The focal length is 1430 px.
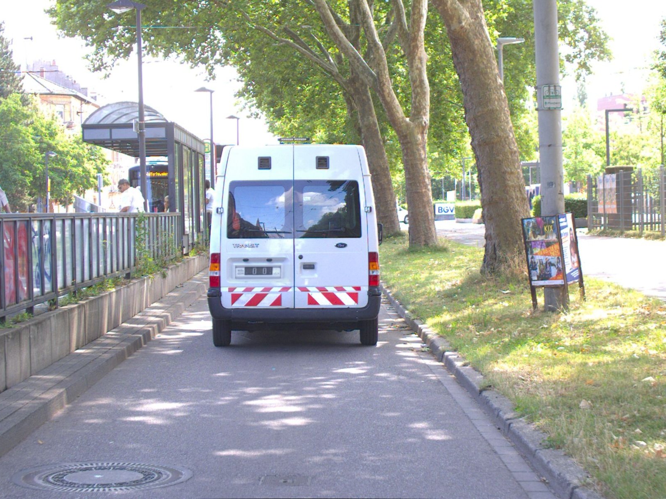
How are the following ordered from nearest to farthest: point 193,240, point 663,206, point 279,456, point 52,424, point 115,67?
point 279,456 → point 52,424 → point 193,240 → point 663,206 → point 115,67

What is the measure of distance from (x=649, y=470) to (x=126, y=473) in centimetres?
306

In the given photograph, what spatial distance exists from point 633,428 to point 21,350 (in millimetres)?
4926

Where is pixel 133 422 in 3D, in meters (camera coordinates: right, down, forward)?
(-1.47, 1.27, 10.52)

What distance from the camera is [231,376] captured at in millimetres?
13413

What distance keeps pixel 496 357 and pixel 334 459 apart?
501cm

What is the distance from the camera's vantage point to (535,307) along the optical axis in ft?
61.3

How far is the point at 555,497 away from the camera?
779 cm

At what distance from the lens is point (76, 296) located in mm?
15155

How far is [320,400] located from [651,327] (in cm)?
515

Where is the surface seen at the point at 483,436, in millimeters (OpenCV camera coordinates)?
(1037, 1285, 9863)

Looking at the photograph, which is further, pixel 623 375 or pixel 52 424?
pixel 623 375

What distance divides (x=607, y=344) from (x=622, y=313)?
2.66 metres

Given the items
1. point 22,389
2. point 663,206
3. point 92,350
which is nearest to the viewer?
point 22,389

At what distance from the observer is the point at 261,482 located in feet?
26.9

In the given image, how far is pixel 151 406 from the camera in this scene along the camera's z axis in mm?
11237

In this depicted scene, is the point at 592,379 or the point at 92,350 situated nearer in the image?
the point at 592,379

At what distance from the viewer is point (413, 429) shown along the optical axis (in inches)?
401

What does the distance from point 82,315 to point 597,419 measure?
6318mm

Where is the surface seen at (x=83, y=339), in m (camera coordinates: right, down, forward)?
(-2.52, 0.90, 14.31)

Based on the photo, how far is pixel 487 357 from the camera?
44.9 ft

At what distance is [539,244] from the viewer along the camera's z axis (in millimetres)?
18075

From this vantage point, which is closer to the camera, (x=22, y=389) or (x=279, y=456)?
(x=279, y=456)
